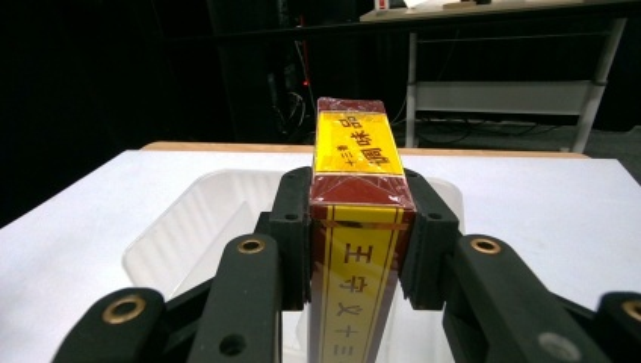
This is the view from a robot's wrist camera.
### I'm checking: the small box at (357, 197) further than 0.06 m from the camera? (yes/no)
yes

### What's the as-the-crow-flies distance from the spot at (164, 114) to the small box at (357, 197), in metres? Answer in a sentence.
The actual distance between the spot at (164, 114) and the small box at (357, 197) is close to 1.53 m.

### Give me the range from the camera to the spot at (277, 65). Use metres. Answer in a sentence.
In camera coordinates, the spot at (277, 65) has a depth of 1.85 m.

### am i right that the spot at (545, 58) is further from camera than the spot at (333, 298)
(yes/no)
yes

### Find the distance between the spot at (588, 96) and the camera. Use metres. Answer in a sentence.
The distance from the camera to the spot at (588, 96) is 1.43 m.

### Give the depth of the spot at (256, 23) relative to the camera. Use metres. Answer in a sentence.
From the lens, the spot at (256, 23) is about 1.58 m away.

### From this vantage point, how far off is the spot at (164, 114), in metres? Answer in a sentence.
Looking through the camera, the spot at (164, 114) is about 1.42 m away.

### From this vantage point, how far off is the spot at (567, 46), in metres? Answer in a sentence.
In camera coordinates, the spot at (567, 46) has a depth of 1.49 m.

